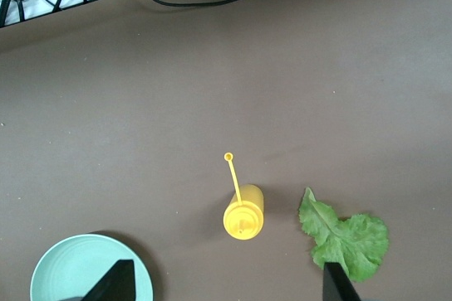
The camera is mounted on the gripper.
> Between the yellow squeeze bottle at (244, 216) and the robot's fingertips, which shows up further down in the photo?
the robot's fingertips
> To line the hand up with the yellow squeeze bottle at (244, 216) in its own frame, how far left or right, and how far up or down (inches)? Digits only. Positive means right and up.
[0.1, -1.4]
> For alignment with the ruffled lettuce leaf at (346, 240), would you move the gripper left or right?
right
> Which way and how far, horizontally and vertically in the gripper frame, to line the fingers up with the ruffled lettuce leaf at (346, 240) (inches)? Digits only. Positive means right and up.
[6.3, -4.7]
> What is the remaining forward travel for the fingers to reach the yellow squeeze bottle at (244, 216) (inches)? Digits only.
7.8
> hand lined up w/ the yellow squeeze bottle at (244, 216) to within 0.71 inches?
no
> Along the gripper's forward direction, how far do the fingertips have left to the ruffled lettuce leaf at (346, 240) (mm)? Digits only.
327
